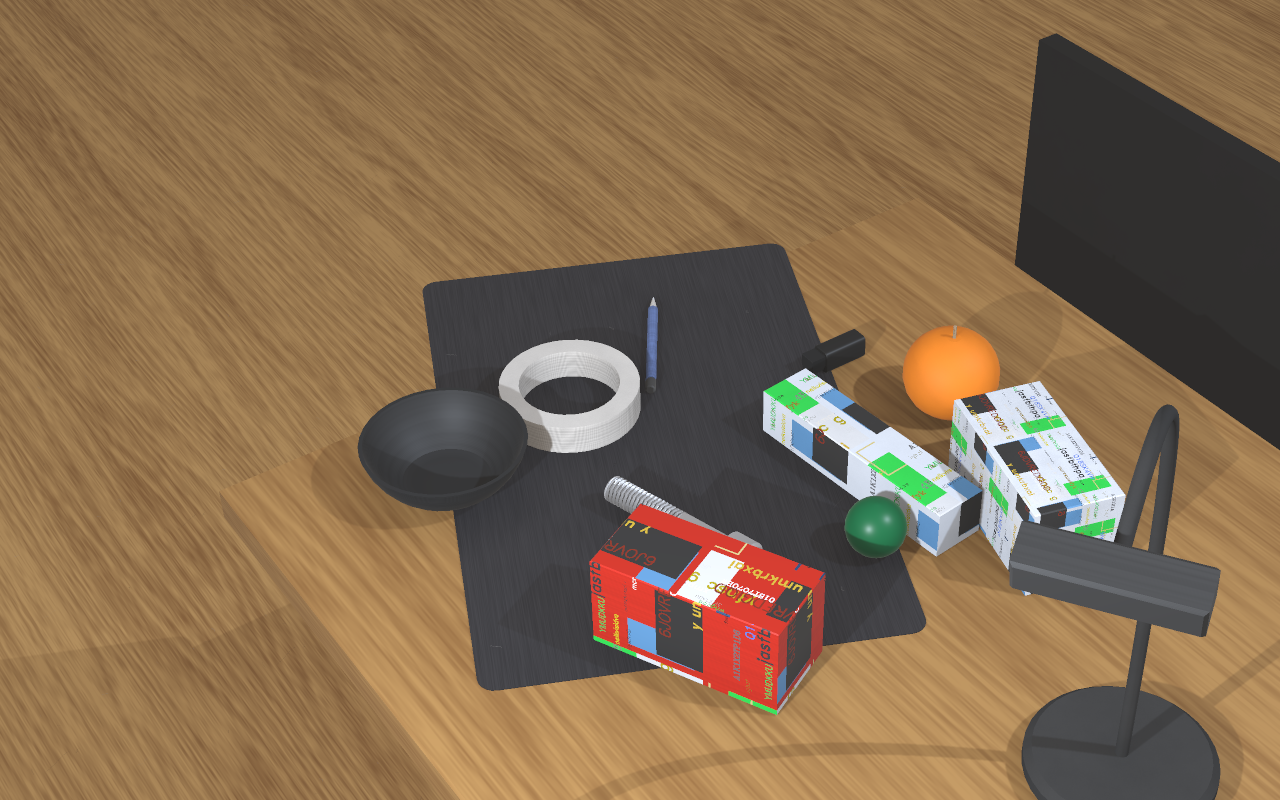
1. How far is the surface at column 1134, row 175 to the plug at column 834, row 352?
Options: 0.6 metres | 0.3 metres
0.3 metres
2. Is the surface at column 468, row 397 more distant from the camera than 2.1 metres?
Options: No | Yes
No
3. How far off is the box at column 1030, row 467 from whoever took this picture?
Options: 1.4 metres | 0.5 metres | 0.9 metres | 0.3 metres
1.4 metres
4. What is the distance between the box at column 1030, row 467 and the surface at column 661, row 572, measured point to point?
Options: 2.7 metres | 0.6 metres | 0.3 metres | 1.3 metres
0.3 metres
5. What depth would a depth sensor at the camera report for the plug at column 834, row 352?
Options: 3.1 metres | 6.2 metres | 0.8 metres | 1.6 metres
1.6 metres
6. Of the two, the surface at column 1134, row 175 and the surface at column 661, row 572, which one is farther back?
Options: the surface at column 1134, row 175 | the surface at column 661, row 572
the surface at column 1134, row 175
